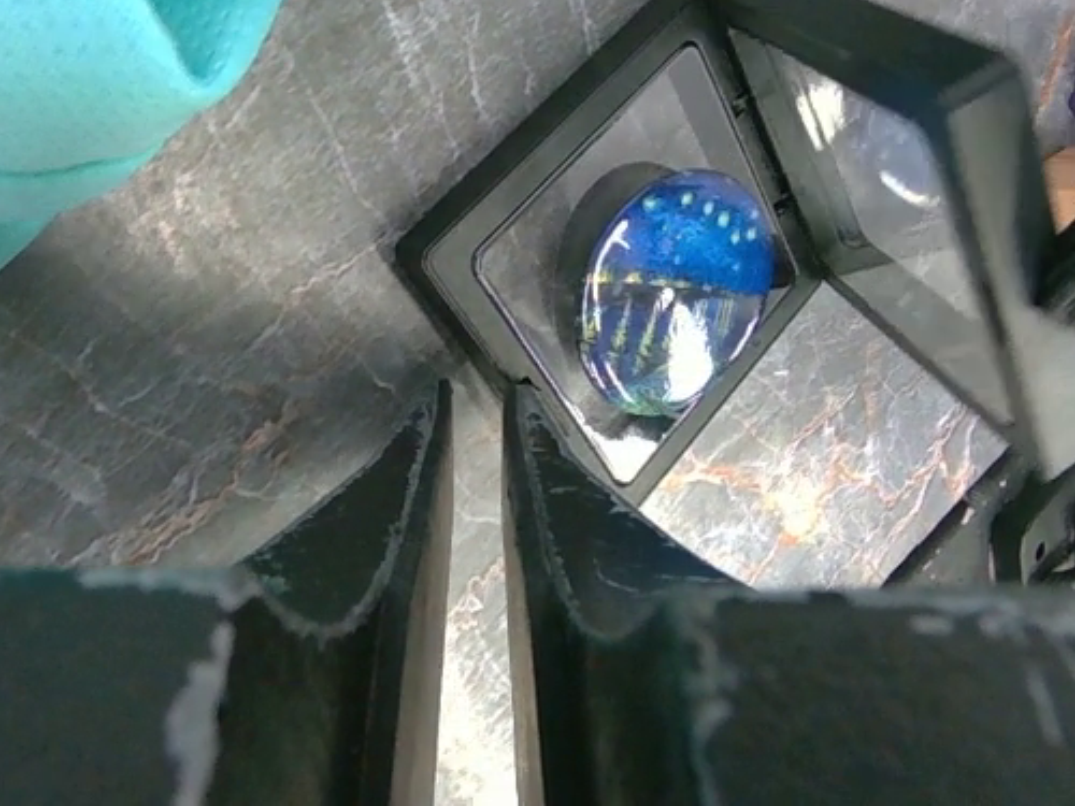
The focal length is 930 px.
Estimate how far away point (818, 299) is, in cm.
20.7
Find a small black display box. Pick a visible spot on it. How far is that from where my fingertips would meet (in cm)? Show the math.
Where the fingertips would meet: pixel (475, 409), depth: about 14.9 cm
Small black display box: pixel (779, 151), depth: about 16.9 cm
Ahead = object depth - fingertip depth = 16.9 - 14.9 = 2.0 cm
Right of the fingertips: about 5.5 cm
Down from the fingertips: about -4.4 cm
Straight-line distance = sqrt(ahead^2 + right^2 + down^2) = sqrt(2.0^2 + 5.5^2 + (-4.4)^2) = 7.3 cm
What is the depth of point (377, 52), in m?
0.135
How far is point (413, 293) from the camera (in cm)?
14.6
